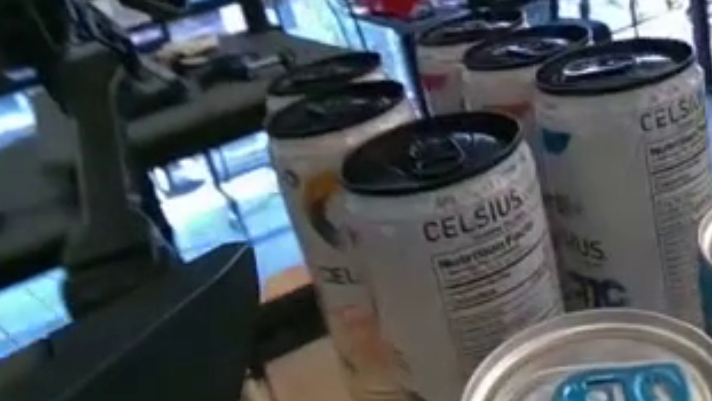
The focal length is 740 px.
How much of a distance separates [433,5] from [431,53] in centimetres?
228.1

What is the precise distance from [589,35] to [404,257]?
138 mm

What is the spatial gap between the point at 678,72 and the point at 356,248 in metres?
0.11

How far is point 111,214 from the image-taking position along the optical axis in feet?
2.07

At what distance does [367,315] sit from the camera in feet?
0.94

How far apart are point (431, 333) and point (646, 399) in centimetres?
8.3

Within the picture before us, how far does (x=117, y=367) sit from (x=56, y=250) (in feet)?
3.31

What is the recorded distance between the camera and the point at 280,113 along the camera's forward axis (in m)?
0.29

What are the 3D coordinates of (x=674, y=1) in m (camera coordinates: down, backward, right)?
(-0.980, -3.408, 1.565)

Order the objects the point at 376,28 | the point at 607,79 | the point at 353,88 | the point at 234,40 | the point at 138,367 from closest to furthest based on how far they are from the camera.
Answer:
the point at 138,367, the point at 607,79, the point at 353,88, the point at 234,40, the point at 376,28

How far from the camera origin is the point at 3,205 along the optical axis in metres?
1.16

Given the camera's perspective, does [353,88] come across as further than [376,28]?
No

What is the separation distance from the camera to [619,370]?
0.456ft

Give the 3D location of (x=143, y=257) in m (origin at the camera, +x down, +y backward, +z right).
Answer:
(0.043, -0.621, -0.162)

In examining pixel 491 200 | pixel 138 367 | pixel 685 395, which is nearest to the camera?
pixel 138 367

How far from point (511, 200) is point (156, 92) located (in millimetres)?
961

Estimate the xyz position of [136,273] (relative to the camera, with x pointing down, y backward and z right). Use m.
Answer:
(0.055, -0.618, -0.166)

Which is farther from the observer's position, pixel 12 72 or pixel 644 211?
pixel 12 72

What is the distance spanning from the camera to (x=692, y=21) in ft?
10.10

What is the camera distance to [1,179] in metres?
1.28

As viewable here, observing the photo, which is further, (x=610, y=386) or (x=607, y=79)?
(x=607, y=79)

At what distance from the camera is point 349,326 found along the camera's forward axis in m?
0.29

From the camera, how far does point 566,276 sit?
0.26m
